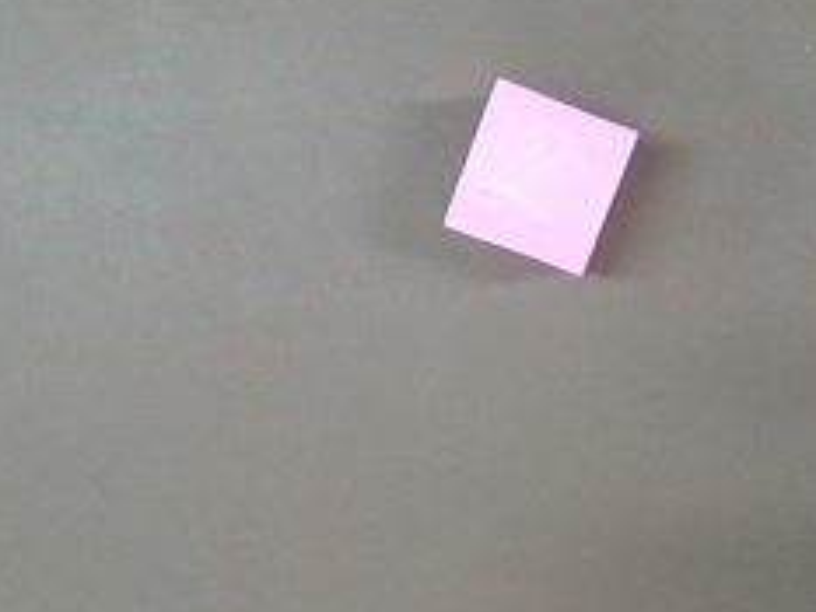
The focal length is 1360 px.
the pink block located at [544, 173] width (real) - 6.0 cm.
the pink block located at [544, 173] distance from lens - 54.4 cm.
